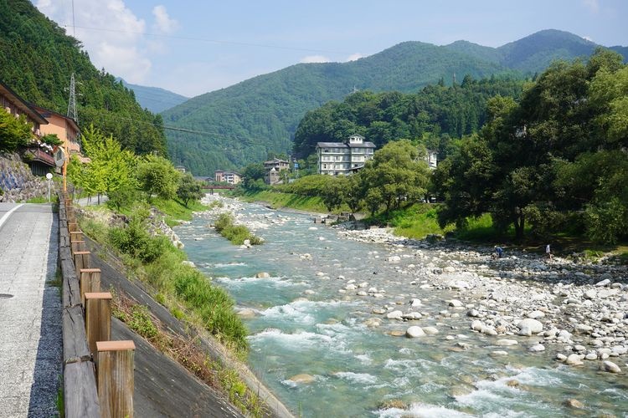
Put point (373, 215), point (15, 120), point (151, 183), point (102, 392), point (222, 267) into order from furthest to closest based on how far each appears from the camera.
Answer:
point (373, 215) > point (151, 183) > point (15, 120) > point (222, 267) > point (102, 392)

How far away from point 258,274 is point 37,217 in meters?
11.4

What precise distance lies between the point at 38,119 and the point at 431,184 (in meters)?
46.5

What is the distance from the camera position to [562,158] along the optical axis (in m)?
33.2

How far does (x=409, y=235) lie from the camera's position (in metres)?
50.1

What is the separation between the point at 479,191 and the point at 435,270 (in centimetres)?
1245

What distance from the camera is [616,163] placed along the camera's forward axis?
25.9 meters

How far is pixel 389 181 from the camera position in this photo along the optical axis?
60.2 m

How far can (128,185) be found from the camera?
156 feet

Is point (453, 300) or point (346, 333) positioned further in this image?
point (453, 300)

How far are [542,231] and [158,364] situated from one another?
1264 inches

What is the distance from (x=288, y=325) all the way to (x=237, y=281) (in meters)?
8.38

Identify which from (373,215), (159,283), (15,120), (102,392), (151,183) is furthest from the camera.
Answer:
(373,215)

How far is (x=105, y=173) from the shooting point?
137 feet

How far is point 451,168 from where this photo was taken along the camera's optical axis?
45.2 m

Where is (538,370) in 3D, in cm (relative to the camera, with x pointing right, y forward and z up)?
(639, 1373, -460)

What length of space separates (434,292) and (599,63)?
20.5 meters

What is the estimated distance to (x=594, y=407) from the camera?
37.7 ft

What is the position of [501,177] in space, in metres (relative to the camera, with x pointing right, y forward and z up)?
(15.01, 38.59, 2.51)

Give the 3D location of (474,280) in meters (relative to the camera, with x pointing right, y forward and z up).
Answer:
(8.85, 26.66, -3.95)

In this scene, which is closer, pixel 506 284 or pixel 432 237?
pixel 506 284

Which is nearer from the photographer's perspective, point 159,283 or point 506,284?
point 159,283

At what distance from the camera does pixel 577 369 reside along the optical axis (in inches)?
543
